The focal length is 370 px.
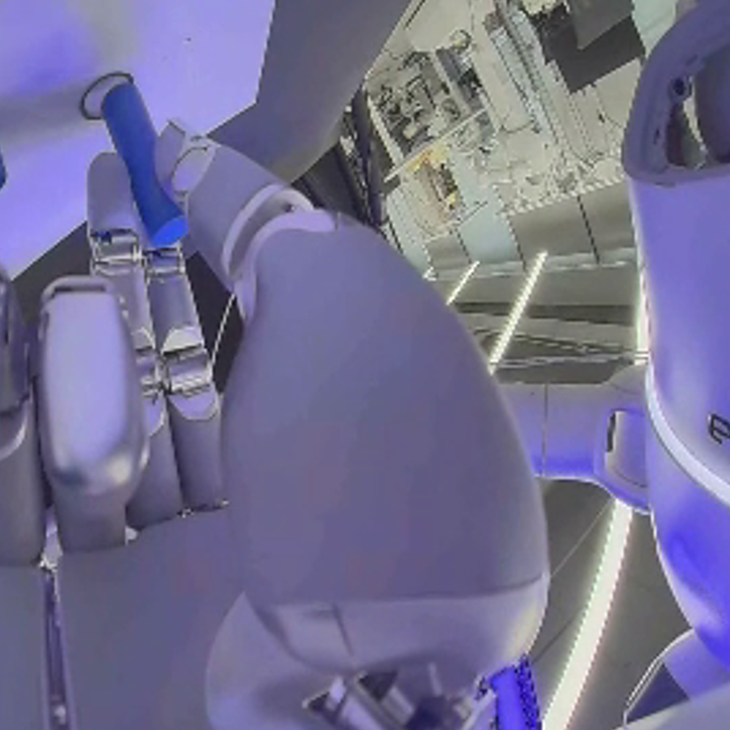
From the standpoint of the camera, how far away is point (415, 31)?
228.9cm

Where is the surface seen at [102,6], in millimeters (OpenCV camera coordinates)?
(-71, -84, 66)

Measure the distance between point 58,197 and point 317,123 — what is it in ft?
1.06

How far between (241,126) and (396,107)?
10.402 feet

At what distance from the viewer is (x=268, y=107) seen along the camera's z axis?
0.821ft

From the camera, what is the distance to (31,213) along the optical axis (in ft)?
0.39

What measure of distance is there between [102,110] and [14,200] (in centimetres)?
5.7

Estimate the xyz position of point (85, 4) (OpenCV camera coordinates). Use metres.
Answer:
(-0.073, -0.081, 0.060)

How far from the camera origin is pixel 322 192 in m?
0.67

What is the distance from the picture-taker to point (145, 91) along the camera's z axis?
0.389 feet

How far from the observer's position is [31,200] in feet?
0.36

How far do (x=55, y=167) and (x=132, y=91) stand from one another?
5.1 centimetres

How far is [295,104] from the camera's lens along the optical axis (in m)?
0.29

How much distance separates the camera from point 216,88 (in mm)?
165

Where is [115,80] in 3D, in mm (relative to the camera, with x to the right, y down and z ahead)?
(-88, -84, 96)

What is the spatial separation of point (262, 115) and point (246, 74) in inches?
3.29

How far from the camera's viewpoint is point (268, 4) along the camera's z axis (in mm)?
134
